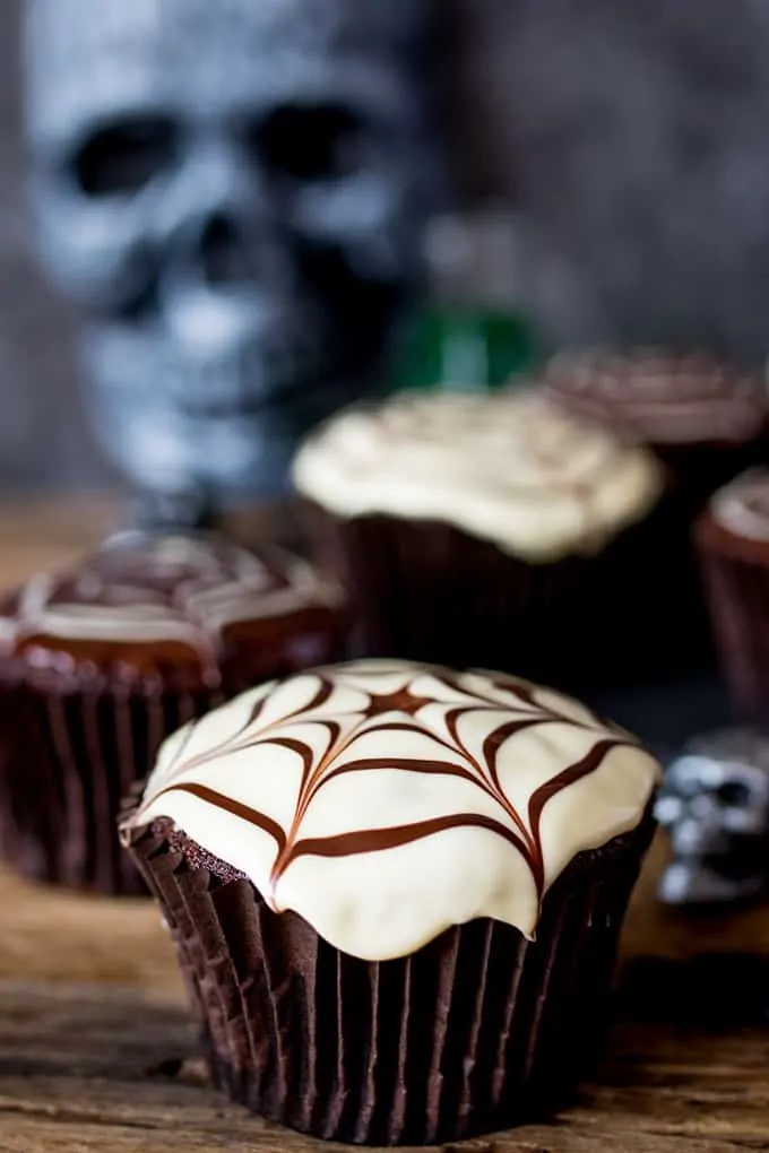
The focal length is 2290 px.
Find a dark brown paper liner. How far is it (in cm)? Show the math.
Location: (403, 1011)
Opposite edges: (190, 996), (605, 1011)
Apparent span = √((605 − 190)² + (1011 − 996)²) = 415 px
Actual span ≈ 5.6 cm
Depth = focal length × actual span ÷ apparent span = 2290 × 5.6 ÷ 415 = 30.9 cm
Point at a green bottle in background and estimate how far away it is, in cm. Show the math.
Location: (467, 311)
Opposite edges: (451, 390), (487, 210)
Apparent span = √((487 − 451)² + (390 − 210)²) = 184 px
Actual span ≈ 5.0 cm
Depth = focal length × actual span ÷ apparent span = 2290 × 5.0 ÷ 184 = 62.2 cm
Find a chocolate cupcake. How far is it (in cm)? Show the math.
Location: (395, 892)
Opposite edges: (160, 902), (630, 887)
Apparent span = √((630 − 160)² + (902 − 887)²) = 470 px
Actual span ≈ 6.4 cm
Depth = focal length × actual span ÷ apparent span = 2290 × 6.4 ÷ 470 = 31.2 cm
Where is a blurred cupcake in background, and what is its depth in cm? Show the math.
Location: (481, 529)
Opposite edges: (294, 474), (644, 578)
Apparent span = √((644 − 294)² + (578 − 474)²) = 365 px
Actual span ≈ 7.2 cm
Depth = focal length × actual span ÷ apparent span = 2290 × 7.2 ÷ 365 = 45.2 cm
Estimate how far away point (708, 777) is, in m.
0.371
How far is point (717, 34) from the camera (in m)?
0.612
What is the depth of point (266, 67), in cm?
56.8
